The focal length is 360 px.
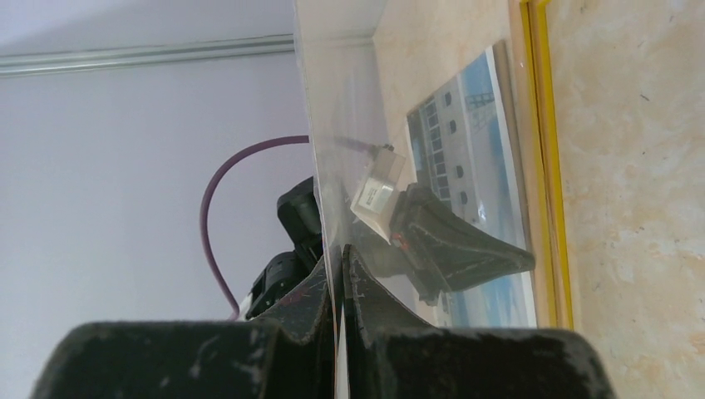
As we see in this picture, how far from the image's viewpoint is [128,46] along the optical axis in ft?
2.547

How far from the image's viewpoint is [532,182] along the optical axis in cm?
33.6

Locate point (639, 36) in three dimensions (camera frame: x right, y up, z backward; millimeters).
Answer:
(178, 103, -220)

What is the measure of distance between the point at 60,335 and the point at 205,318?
0.966 ft

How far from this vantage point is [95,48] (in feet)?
2.536

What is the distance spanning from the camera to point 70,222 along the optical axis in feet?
2.469

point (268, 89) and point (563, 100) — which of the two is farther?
point (268, 89)

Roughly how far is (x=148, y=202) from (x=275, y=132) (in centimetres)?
31.4

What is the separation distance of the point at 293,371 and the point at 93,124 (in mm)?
929

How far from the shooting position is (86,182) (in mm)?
760

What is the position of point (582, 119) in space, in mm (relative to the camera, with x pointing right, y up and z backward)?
(175, 63, -272)

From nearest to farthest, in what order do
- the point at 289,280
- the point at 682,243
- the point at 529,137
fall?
the point at 682,243 → the point at 529,137 → the point at 289,280

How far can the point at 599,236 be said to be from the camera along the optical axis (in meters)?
0.273

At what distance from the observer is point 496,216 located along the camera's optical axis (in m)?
0.406

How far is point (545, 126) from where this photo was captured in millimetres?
302

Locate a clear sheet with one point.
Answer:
[349, 100]

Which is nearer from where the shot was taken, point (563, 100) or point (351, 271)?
point (351, 271)

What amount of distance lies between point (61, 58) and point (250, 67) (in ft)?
1.288
